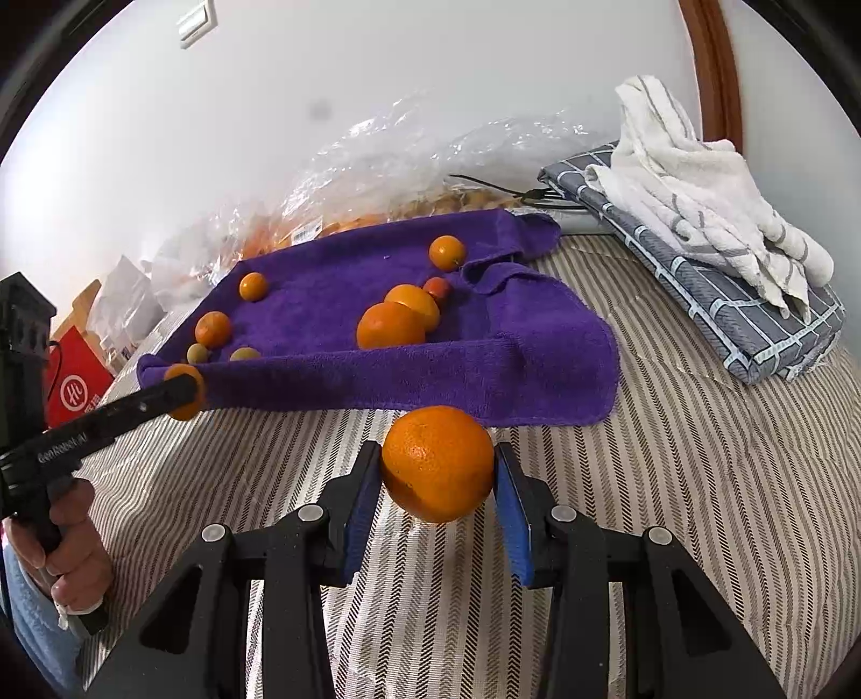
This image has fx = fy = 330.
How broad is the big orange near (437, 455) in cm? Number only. 3.6
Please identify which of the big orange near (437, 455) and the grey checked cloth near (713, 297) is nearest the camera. big orange
